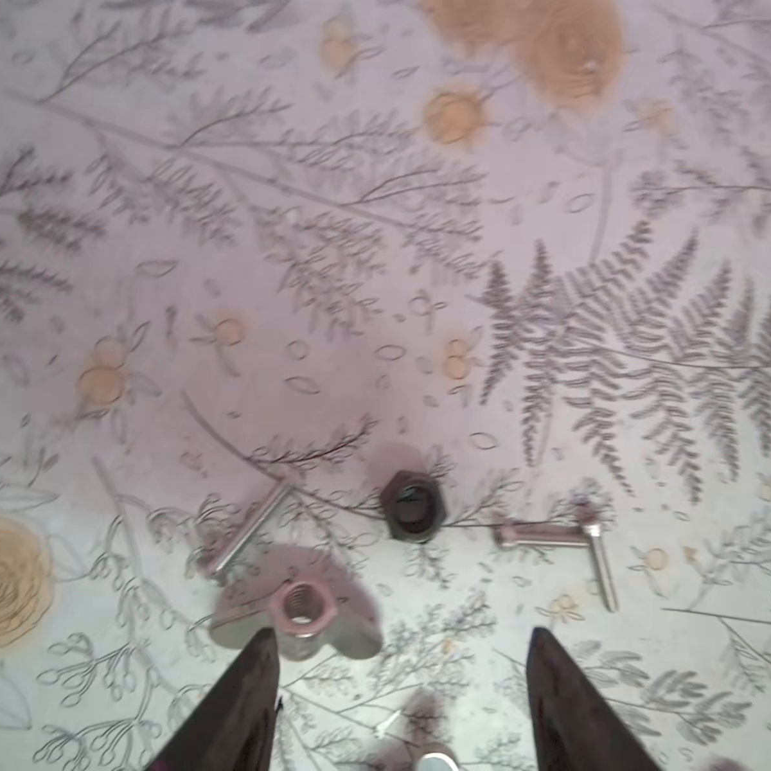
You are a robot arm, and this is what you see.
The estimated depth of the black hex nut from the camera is 0.149 metres.
